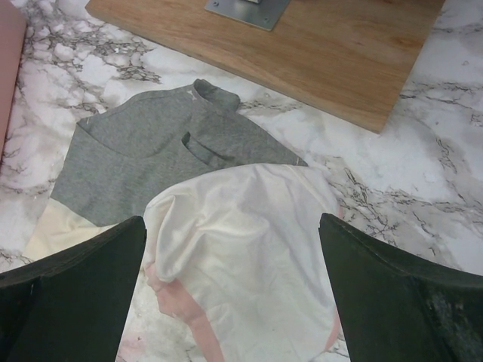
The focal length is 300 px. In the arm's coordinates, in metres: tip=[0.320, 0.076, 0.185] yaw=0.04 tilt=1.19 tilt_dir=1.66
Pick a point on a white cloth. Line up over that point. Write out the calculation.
White cloth: at (235, 265)
Going straight down, the gripper lands at: (255, 248)
Gap right in the picture ≈ -0.019 m
Gap up in the picture ≈ -0.016 m
Picture right, in the arm's axes = (cos(yaw), sin(yaw)) = (cos(0.04), sin(0.04)) = (0.999, 0.040)
Picture up, in the arm's axes = (-sin(yaw), cos(yaw)) = (-0.040, 0.999)
Move = gap right × picture right + gap up × picture up = -0.019 × (0.999, 0.040) + (-0.016) × (-0.040, 0.999) = (-0.018, -0.017) m
Target = tip + move = (0.320, 0.076) + (-0.018, -0.017) = (0.302, 0.059) m
Length of the move = √((-0.018)² + (-0.017)²) = 0.025 m
Lined up before the move (within 0.02 m)? 0.025 ≥ 0.02, so no
